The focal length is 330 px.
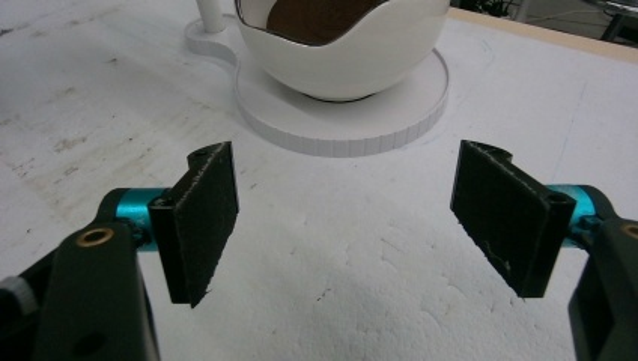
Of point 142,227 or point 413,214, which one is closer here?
point 142,227

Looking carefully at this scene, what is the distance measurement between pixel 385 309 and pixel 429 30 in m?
0.151

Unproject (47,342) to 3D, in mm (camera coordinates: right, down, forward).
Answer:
(-39, 24, 47)

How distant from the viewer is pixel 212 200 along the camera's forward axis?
3.70 inches

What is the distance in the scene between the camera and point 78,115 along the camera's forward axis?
0.256 metres

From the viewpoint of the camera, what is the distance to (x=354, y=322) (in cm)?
14.5

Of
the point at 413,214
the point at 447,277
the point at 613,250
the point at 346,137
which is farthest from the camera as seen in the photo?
the point at 346,137

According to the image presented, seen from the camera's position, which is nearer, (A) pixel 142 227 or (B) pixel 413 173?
(A) pixel 142 227

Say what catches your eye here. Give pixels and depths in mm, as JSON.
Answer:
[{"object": "bowl", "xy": [342, 45], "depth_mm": 168}]

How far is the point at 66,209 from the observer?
19.4 cm

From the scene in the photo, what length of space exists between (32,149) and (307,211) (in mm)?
208

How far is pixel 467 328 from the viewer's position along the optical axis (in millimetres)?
141

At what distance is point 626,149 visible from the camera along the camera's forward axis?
0.206 m

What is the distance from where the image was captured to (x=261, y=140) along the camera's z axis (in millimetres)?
226

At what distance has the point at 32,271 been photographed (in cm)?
6.8

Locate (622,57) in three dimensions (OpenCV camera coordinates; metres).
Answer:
(0.256, -0.104, 0.273)

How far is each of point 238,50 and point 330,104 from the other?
0.112 m

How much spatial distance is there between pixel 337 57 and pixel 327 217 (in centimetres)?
8.6
